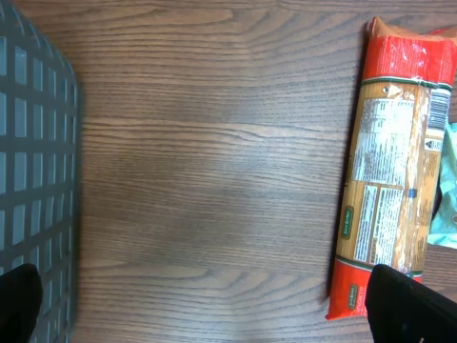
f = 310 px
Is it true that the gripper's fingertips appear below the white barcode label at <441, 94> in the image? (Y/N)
Y.
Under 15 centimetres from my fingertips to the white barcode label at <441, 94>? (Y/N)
N.
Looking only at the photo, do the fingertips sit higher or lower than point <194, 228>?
Lower.
